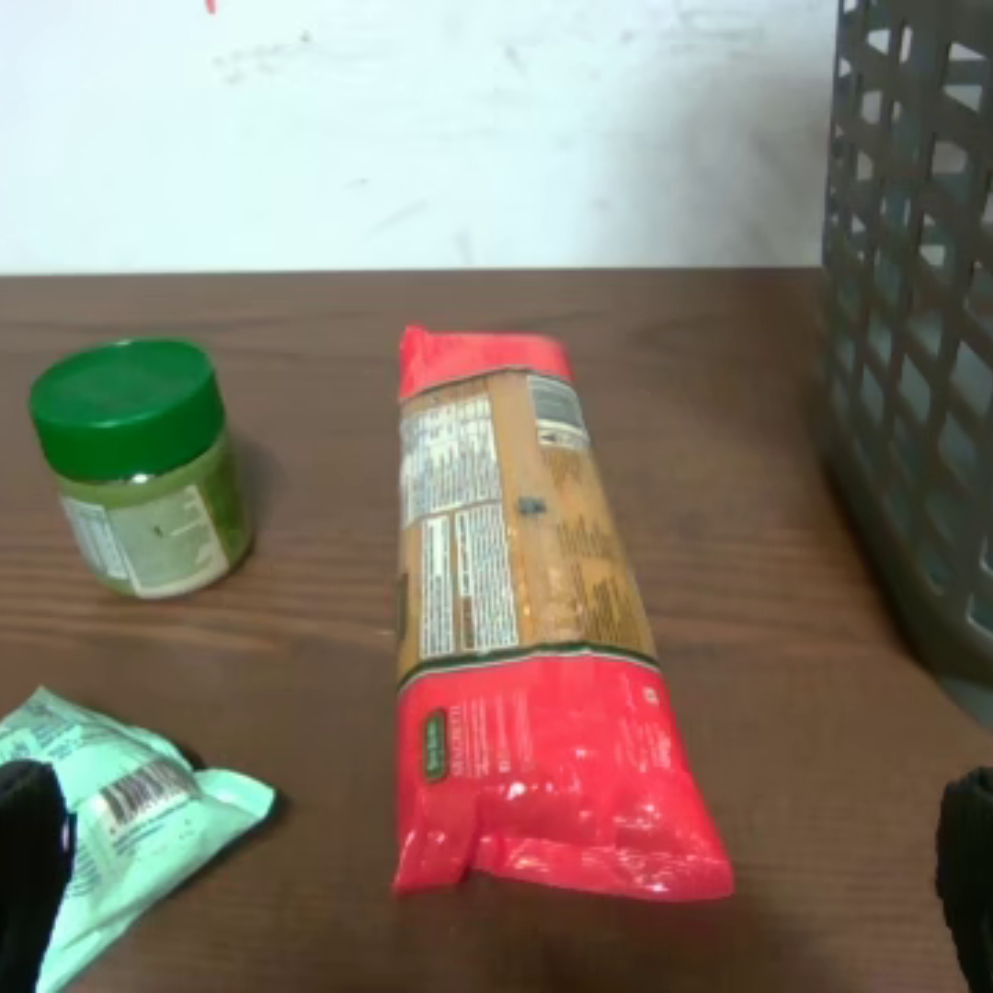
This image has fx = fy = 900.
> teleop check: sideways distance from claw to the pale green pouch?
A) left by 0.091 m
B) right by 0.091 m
A
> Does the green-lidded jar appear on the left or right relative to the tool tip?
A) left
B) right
A
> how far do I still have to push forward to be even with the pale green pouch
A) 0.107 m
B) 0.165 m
A
